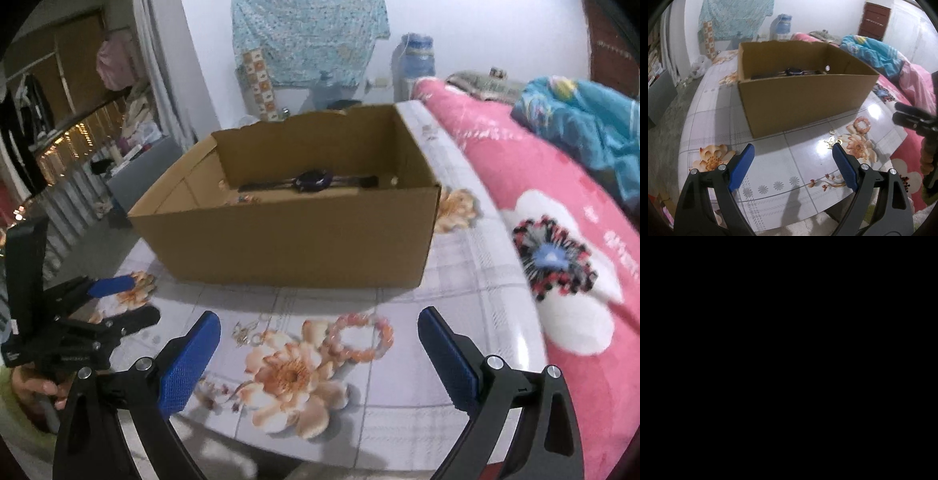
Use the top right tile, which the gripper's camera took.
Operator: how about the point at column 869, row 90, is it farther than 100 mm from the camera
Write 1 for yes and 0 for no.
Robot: 1
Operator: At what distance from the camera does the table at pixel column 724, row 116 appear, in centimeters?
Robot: approximately 20.3 cm
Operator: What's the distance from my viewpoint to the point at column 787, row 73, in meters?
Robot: approximately 0.324 m
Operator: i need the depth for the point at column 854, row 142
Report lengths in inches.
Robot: approximately 8.0 in
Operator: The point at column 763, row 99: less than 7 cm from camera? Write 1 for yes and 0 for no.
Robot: 0
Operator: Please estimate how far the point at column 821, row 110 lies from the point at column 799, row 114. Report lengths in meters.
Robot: approximately 0.046 m
